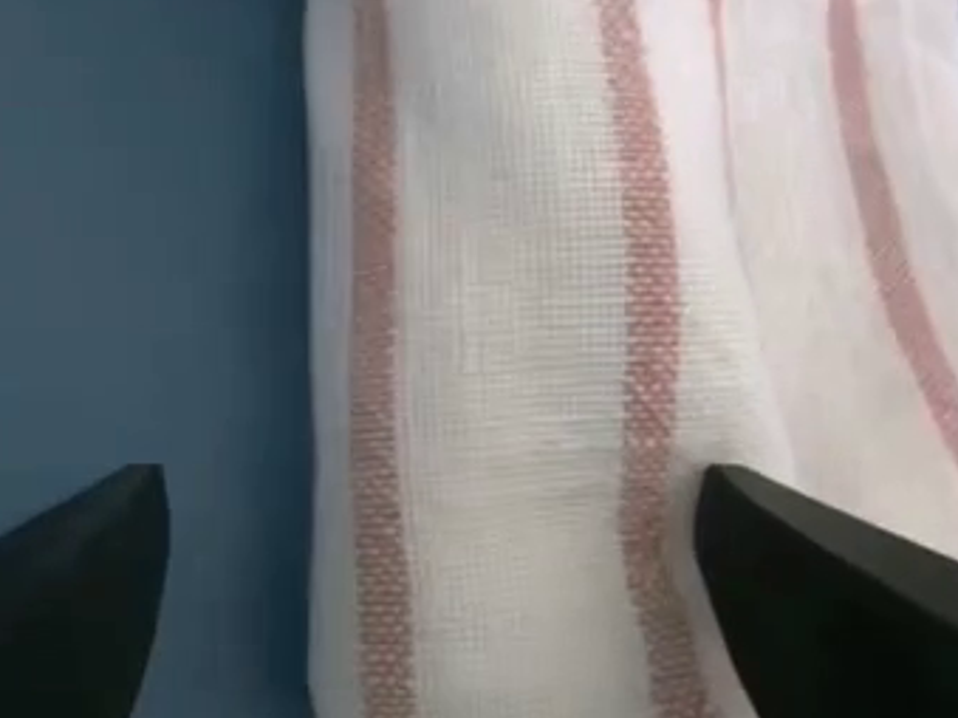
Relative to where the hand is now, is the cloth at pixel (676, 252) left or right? Right.
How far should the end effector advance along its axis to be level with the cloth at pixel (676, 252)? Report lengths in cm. 1.2 centimetres.
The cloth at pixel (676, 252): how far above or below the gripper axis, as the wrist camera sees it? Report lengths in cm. Up by 2.7 centimetres.
